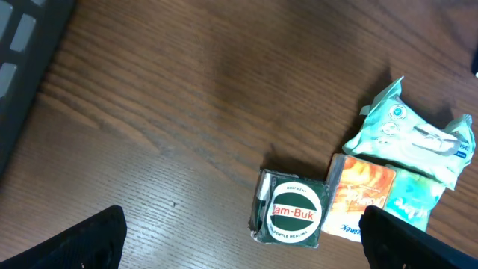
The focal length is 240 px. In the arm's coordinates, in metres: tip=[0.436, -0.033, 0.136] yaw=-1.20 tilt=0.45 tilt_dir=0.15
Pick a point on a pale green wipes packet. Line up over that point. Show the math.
Pale green wipes packet: pixel (397, 138)
Spot straight below the gripper: (223, 166)
Error right in the picture ~ 0.151 m
Error up in the picture ~ 0.030 m
Picture right, in the arm's axes = (cos(yaw), sin(yaw)) = (cos(-1.20), sin(-1.20)) = (0.362, -0.932)
Picture up, in the arm's axes = (-sin(yaw), cos(yaw)) = (0.932, 0.362)
Move = error right * picture right + error up * picture up = 0.151 * (0.362, -0.932) + 0.030 * (0.932, 0.362) = (0.083, -0.130) m
Goal = tip + move = (0.436, -0.033) + (0.083, -0.130) = (0.519, -0.163) m
Length of the move = sqrt(0.083**2 + (-0.130)**2) = 0.154 m
Lined up to begin with (within 0.02 m)? 0.154 >= 0.02, so no
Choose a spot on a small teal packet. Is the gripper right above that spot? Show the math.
Small teal packet: pixel (417, 190)
Spot straight below the gripper: (223, 166)
Error right in the picture ~ 0.175 m
Error up in the picture ~ -0.017 m
Picture right, in the arm's axes = (cos(yaw), sin(yaw)) = (cos(-1.20), sin(-1.20)) = (0.362, -0.932)
Picture up, in the arm's axes = (-sin(yaw), cos(yaw)) = (0.932, 0.362)
Move = error right * picture right + error up * picture up = 0.175 * (0.362, -0.932) + (-0.017) * (0.932, 0.362) = (0.048, -0.169) m
Goal = tip + move = (0.436, -0.033) + (0.048, -0.169) = (0.484, -0.202) m
Length of the move = sqrt(0.048**2 + (-0.169)**2) = 0.176 m
Lined up (within 0.02 m)? 0.176 >= 0.02, so no
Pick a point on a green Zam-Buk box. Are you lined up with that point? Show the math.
Green Zam-Buk box: pixel (291, 205)
Spot straight below the gripper: (223, 166)
Error right in the picture ~ 0.059 m
Error up in the picture ~ -0.030 m
Picture right, in the arm's axes = (cos(yaw), sin(yaw)) = (cos(-1.20), sin(-1.20)) = (0.362, -0.932)
Picture up, in the arm's axes = (-sin(yaw), cos(yaw)) = (0.932, 0.362)
Move = error right * picture right + error up * picture up = 0.059 * (0.362, -0.932) + (-0.030) * (0.932, 0.362) = (-0.007, -0.066) m
Goal = tip + move = (0.436, -0.033) + (-0.007, -0.066) = (0.429, -0.099) m
Length of the move = sqrt((-0.007)**2 + (-0.066)**2) = 0.066 m
Lined up (within 0.02 m)? 0.066 >= 0.02, so no
